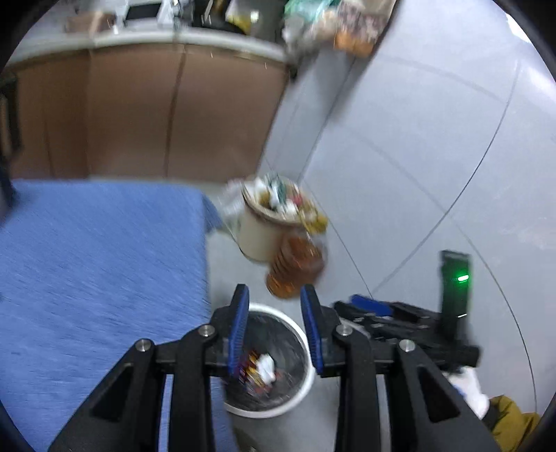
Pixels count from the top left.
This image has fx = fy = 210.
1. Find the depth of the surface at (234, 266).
Approximately 0.834 m.
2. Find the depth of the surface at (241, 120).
Approximately 0.824 m.
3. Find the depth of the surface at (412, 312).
Approximately 0.208 m.
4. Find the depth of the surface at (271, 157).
Approximately 0.879 m.
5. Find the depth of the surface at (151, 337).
Approximately 0.159 m.
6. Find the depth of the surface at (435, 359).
Approximately 0.117 m.
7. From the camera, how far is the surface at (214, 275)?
Approximately 0.771 m.
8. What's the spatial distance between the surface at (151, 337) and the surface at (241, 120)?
Approximately 0.890 m.
